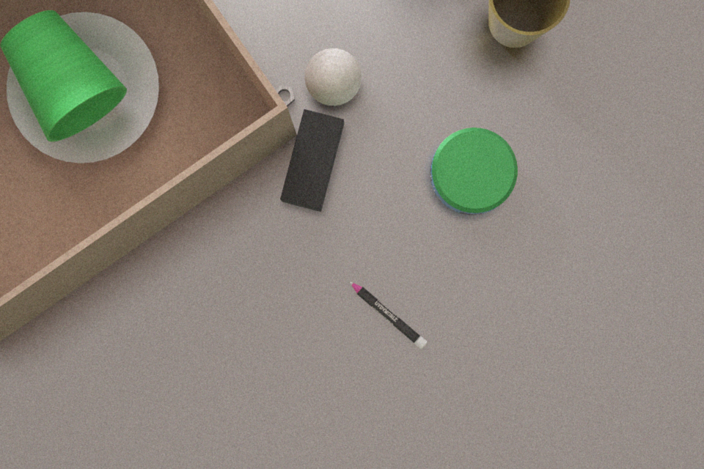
Operator: Find the depth of the can at pixel (474, 171).
(A) 69 cm (B) 41 cm (C) 117 cm (D) 24 cm
Robot: C
Operator: Would you say the cup at pixel (60, 75) sits under 80 cm away from the camera?
(A) No (B) Yes
Robot: A
Operator: Depth estimate for the pen at pixel (389, 316), please.
(A) 70 cm (B) 119 cm (C) 345 cm (D) 203 cm
Robot: B
Operator: I want to know how far the block at pixel (312, 160) is from the camera.
(A) 118 cm (B) 81 cm (C) 56 cm
Robot: A
Operator: Between the pen at pixel (389, 316) and the can at pixel (474, 171), how far is it?
(A) 8 cm (B) 36 cm (C) 17 cm
Robot: C
Operator: Along the viewing direction, how far away is the surface at (170, 230)?
(A) 179 cm (B) 121 cm (C) 266 cm (D) 394 cm
Robot: B
Operator: distance camera the surface at (196, 269)
(A) 714 cm (B) 218 cm (C) 120 cm (D) 395 cm
Robot: C
